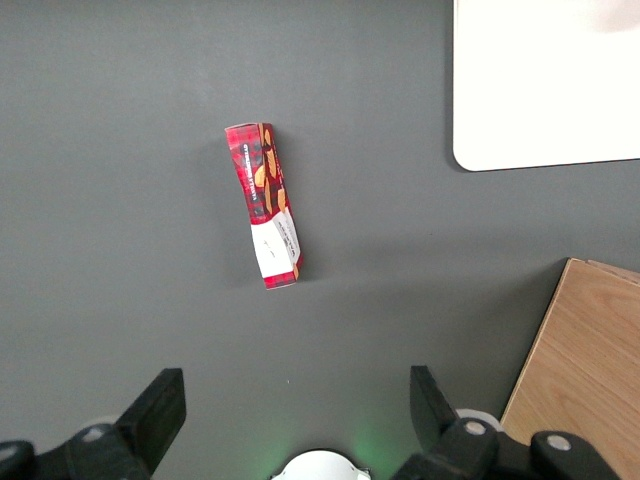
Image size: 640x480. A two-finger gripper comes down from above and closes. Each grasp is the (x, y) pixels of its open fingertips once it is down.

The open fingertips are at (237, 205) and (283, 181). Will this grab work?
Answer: Yes

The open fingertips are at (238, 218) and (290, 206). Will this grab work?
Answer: Yes

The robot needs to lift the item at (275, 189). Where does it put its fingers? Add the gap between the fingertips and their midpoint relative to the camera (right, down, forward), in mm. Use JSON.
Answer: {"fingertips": [[240, 230], [297, 221]], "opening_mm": 81, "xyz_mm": [-75, -27, 540]}

